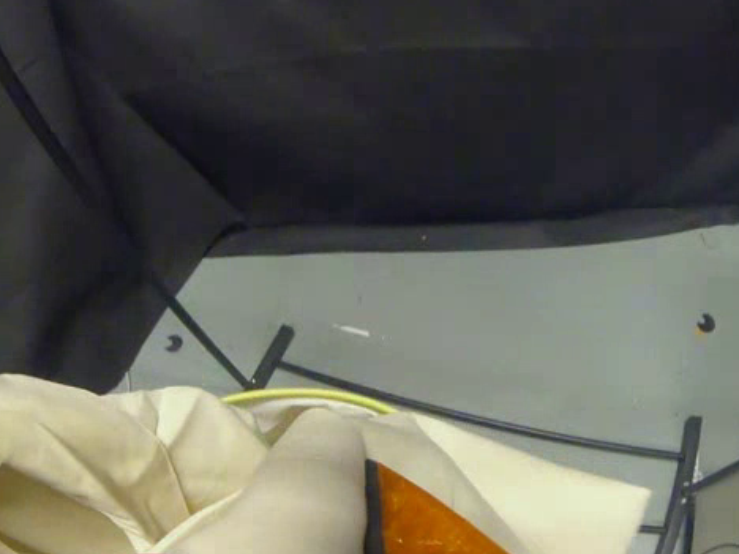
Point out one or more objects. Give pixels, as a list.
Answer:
- cream garment [275, 516]

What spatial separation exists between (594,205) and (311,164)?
2.164 feet

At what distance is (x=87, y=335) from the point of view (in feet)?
3.009

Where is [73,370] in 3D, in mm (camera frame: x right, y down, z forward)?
(-602, 222, 892)

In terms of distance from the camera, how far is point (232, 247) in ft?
4.103

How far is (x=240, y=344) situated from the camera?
107.1 centimetres

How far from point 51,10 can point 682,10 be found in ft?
3.904

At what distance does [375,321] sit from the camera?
1.056 m

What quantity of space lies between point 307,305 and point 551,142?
65.6cm

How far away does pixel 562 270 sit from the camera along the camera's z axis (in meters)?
1.058

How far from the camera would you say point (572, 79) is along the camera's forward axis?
2.658ft

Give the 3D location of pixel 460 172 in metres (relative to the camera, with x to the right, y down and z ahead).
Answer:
(0.195, -0.251, 1.044)

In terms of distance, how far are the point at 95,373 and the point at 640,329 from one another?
1138 millimetres

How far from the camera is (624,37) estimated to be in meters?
0.714

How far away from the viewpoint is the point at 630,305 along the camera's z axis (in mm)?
963

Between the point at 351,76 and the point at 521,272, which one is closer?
the point at 351,76

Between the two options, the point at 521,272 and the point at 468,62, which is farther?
the point at 521,272
